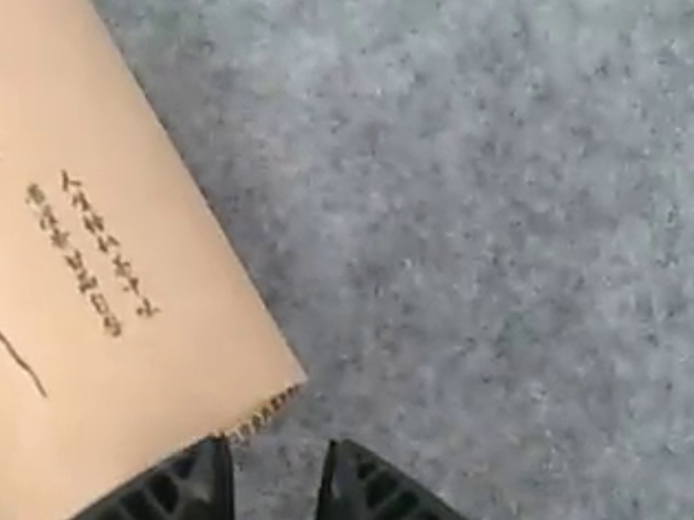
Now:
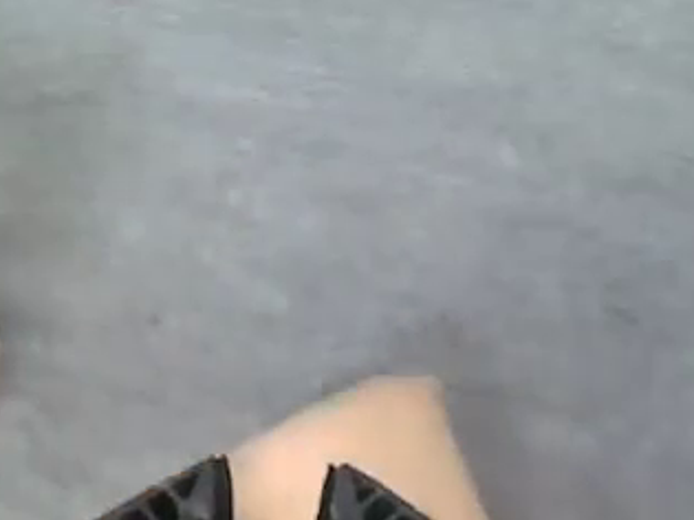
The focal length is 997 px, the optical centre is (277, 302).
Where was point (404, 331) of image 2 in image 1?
out of view
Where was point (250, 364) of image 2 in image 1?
out of view
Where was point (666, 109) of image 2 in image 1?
out of view
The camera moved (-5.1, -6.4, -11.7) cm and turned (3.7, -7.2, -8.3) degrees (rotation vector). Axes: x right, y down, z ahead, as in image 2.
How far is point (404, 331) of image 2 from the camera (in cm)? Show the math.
Match in image 1: out of view, so can't triangulate
Estimated depth: about 33.5 cm
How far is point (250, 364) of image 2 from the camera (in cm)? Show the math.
Match in image 1: out of view, so can't triangulate
Estimated depth: about 33.6 cm
